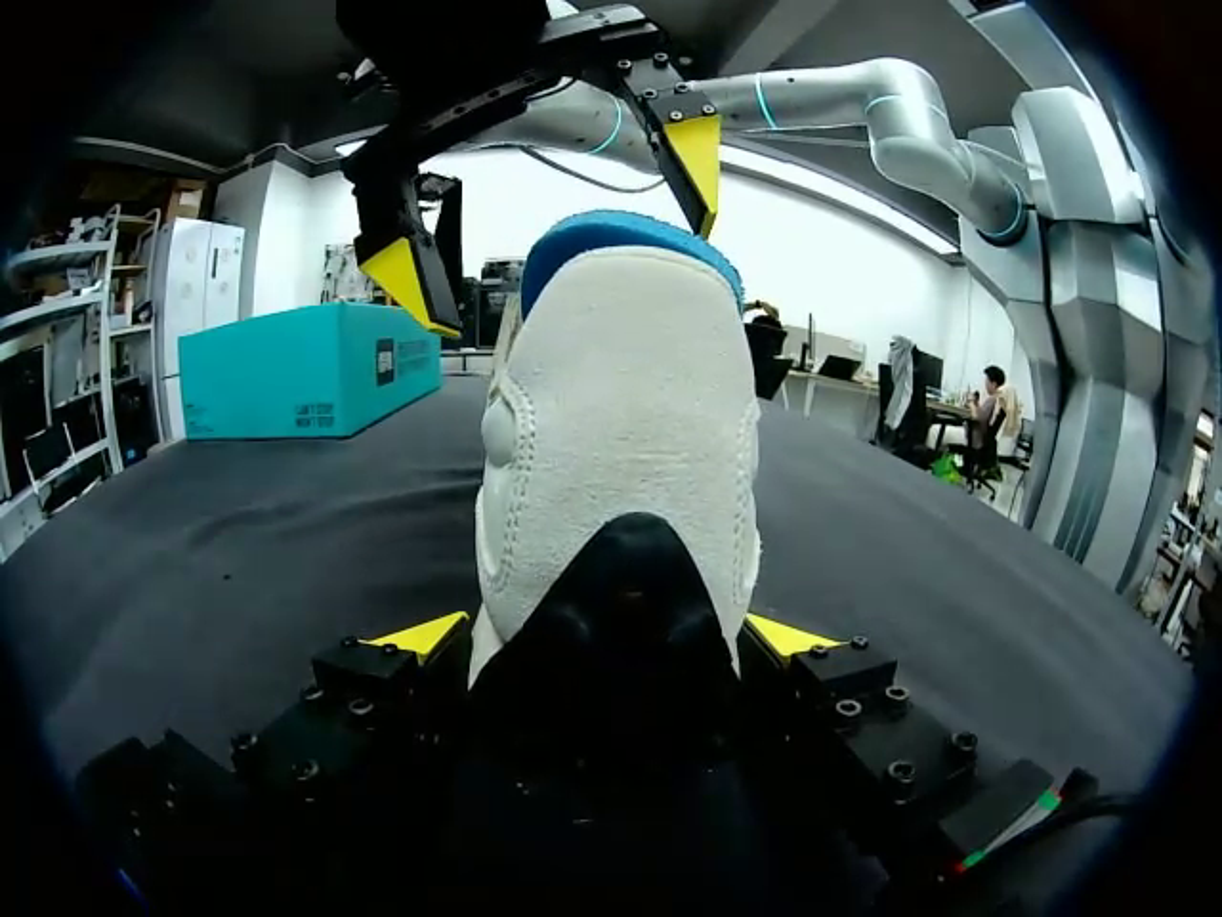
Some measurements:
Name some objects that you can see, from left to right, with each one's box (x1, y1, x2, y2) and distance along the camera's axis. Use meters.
office chair: [874, 352, 936, 470]; 2.212 m
computer monitor: [918, 352, 943, 390]; 3.287 m

